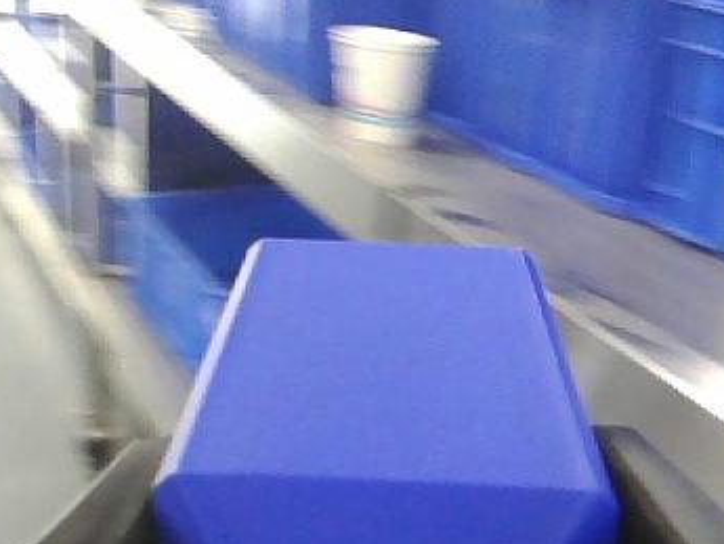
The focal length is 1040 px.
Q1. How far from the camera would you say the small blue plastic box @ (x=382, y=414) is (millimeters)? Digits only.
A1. 107

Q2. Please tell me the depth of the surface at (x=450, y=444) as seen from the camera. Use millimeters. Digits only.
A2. 102

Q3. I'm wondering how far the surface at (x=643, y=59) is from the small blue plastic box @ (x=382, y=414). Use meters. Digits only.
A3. 0.730

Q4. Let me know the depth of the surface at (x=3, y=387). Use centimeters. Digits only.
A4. 248.6

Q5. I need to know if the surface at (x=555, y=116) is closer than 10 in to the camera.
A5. no

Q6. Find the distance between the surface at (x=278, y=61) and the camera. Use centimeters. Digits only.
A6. 114.2

